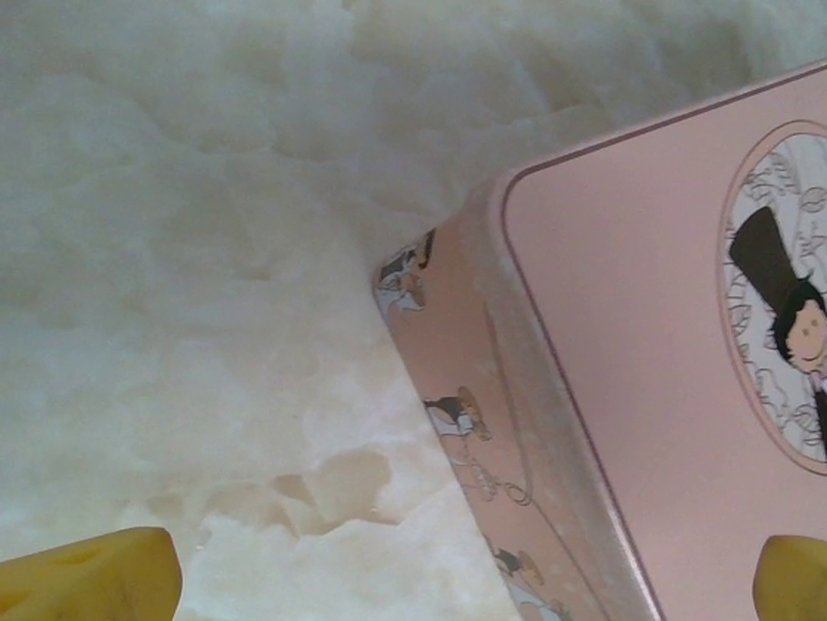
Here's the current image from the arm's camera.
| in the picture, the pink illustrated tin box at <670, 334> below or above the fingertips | above |
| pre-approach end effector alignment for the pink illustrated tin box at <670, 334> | 5.4 cm to the right, 0.8 cm up |
